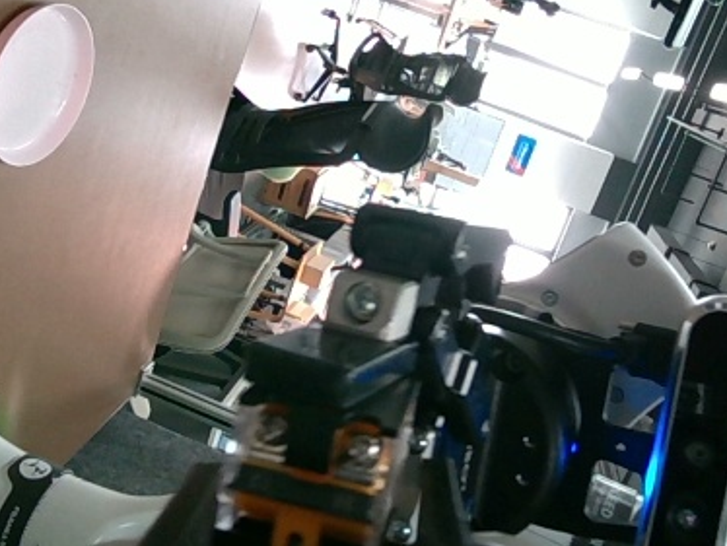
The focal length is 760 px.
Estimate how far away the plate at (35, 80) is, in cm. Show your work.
Actual size ≈ 18.4 cm
Edge pixels: (8, 161), (60, 4)
Size in pixels = √((60 - 8)² + (161 - 4)²) = 165 px
Depth = focal length × actual size / size in pixels = 760 × 18.4 / 165 = 84.8 cm
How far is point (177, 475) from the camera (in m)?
1.504
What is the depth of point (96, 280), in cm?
121.7
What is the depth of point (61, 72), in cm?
88.3
